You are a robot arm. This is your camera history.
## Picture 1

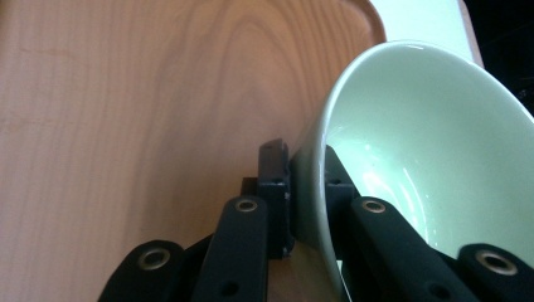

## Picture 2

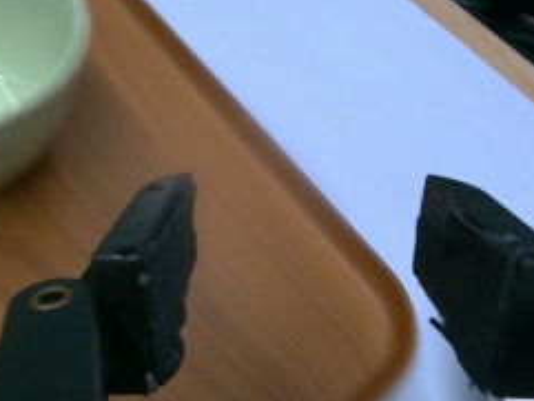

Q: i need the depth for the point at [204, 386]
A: approximately 6.7 inches
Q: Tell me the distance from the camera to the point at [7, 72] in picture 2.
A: approximately 8.5 inches
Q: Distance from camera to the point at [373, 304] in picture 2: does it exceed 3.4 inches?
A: yes
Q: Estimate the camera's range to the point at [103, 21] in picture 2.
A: approximately 10.5 inches
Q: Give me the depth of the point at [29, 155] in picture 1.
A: approximately 4.4 inches
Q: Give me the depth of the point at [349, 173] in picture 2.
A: approximately 10.1 inches
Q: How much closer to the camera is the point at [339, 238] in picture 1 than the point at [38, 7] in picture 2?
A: 5.0 inches
